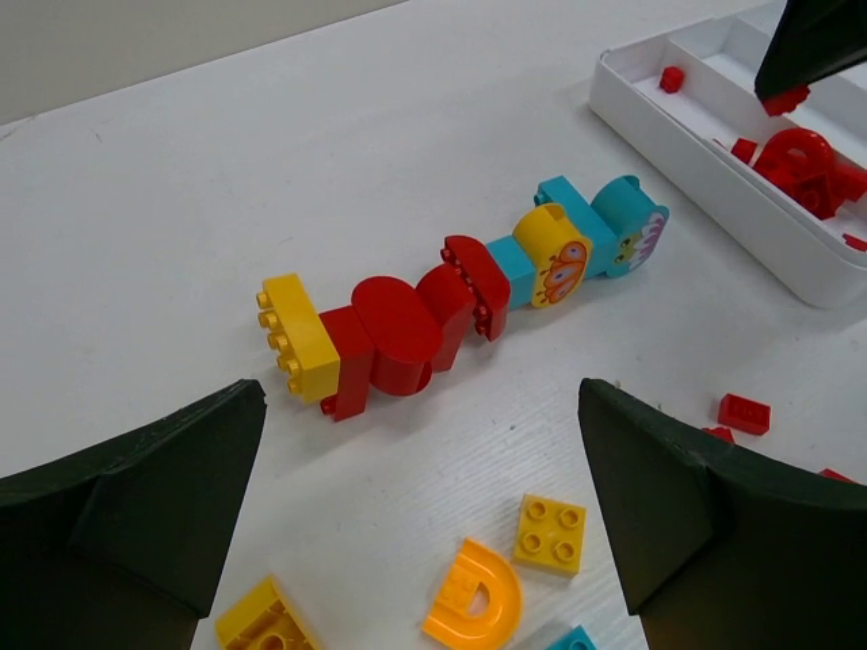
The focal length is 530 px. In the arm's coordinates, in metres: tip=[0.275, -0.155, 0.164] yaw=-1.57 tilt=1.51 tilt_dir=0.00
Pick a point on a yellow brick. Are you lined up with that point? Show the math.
Yellow brick: at (549, 540)
Spot straight below the gripper: (438, 537)
Error right in the image ≈ 0.054 m
Error up in the image ≈ -0.007 m
Image right, in the arm's axes = (cos(yaw), sin(yaw)) = (cos(-1.57), sin(-1.57)) = (0.001, -1.000)
Image up, in the arm's axes = (-sin(yaw), cos(yaw)) = (1.000, 0.001)
Move = error right · image right + error up · image up = 0.054 · (0.001, -1.000) + (-0.007) · (1.000, 0.001) = (-0.007, -0.054) m
Goal = tip + move = (0.275, -0.155) + (-0.007, -0.054) = (0.268, -0.209) m
Distance to move = √((-0.007)² + (-0.054)²) = 0.054 m
Lined up (within 0.02 m)? 0.054 ≥ 0.02, so no
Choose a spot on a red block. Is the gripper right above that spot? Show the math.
Red block: at (344, 328)
Spot straight below the gripper: (438, 537)
Error right in the image ≈ -0.045 m
Error up in the image ≈ 0.088 m
Image right, in the arm's axes = (cos(yaw), sin(yaw)) = (cos(-1.57), sin(-1.57)) = (0.001, -1.000)
Image up, in the arm's axes = (-sin(yaw), cos(yaw)) = (1.000, 0.001)
Move = error right · image right + error up · image up = -0.045 · (0.001, -1.000) + 0.088 · (1.000, 0.001) = (0.088, 0.045) m
Goal = tip + move = (0.275, -0.155) + (0.088, 0.045) = (0.363, -0.110) m
Distance to move = √(0.088² + 0.045²) = 0.099 m
Lined up (within 0.02 m)? 0.099 ≥ 0.02, so no
